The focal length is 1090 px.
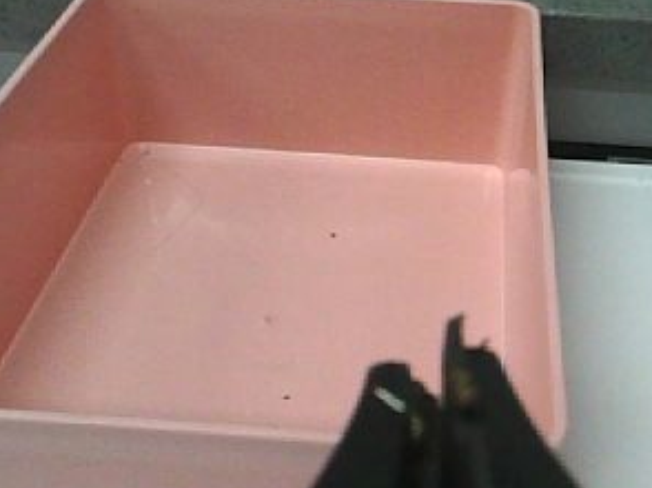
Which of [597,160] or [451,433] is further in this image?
[597,160]

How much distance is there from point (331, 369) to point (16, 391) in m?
0.132

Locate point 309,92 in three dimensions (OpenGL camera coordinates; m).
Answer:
(-0.009, 0.084, -0.604)

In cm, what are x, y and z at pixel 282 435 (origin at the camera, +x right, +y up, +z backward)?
(-1.2, -5.5, -32.5)

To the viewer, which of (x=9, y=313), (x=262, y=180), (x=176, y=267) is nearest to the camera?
(x=9, y=313)

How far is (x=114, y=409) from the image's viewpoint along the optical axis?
1.549ft

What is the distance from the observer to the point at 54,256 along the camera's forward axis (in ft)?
1.787

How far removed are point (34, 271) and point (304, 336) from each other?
0.129 metres

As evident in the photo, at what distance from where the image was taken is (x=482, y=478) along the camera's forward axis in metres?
0.089

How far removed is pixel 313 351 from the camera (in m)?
0.497

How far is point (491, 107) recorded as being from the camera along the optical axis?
0.595 metres

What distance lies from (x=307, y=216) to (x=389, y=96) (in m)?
0.083

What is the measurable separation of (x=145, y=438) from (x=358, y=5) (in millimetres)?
306

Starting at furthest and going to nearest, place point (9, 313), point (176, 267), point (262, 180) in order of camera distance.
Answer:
point (262, 180) → point (176, 267) → point (9, 313)

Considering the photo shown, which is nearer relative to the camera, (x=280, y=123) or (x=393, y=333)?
(x=393, y=333)

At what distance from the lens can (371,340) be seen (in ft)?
1.648

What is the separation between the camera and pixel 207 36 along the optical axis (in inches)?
23.29

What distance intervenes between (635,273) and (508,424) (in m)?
0.467

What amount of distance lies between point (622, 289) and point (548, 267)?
0.544ft

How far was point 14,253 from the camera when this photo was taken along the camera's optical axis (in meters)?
0.503

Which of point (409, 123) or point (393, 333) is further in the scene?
point (409, 123)

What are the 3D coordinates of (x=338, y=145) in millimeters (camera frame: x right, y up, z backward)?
(7, 56, -622)

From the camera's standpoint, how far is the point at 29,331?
51.0 cm
